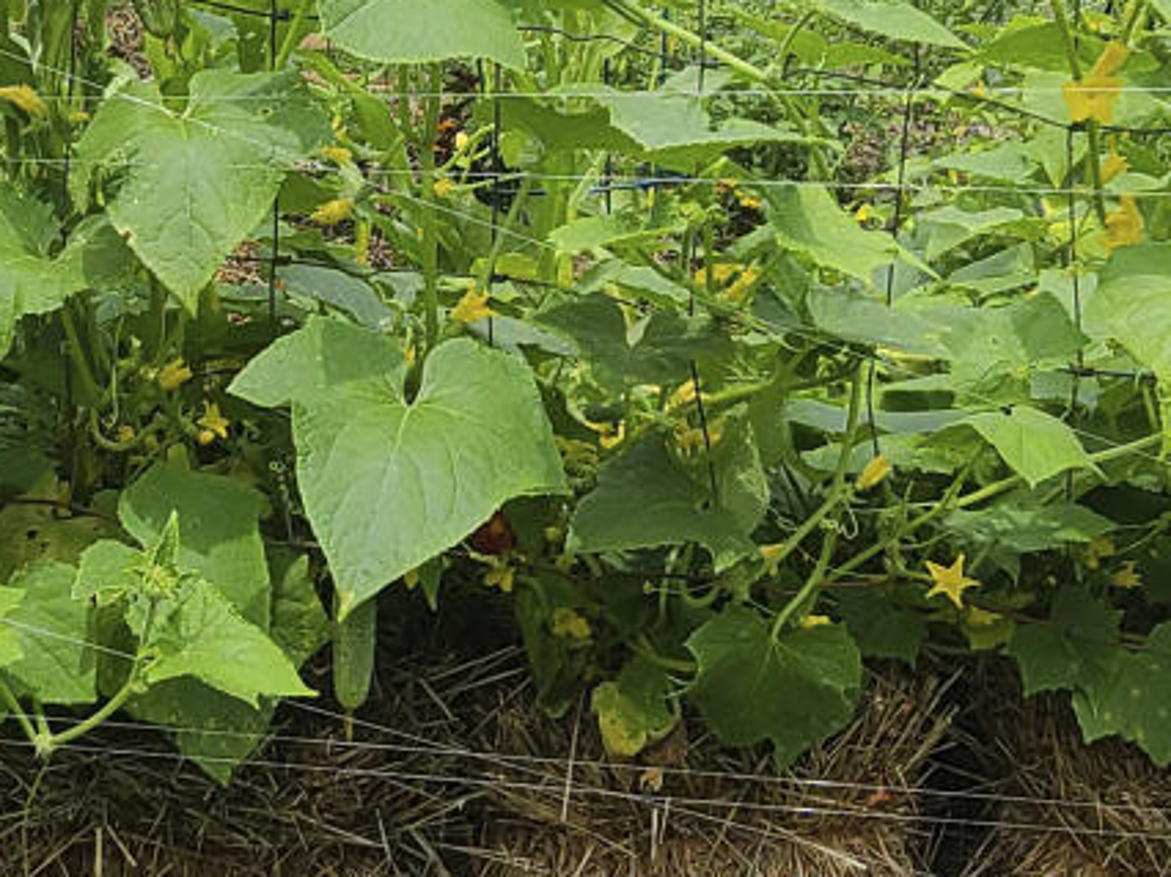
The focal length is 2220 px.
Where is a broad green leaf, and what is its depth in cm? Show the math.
Pixel: (402, 446)
Edge pixels: (235, 386), (562, 471)
Span in the image = √((562 − 235)² + (471 − 386)²) = 338 px
Actual span ≈ 24.0 cm
Distance = focal length × actual span / span in the image = 2220 × 24.0 / 338 = 157.6 cm
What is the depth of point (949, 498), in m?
1.768
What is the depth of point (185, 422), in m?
1.811
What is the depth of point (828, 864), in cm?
184.2
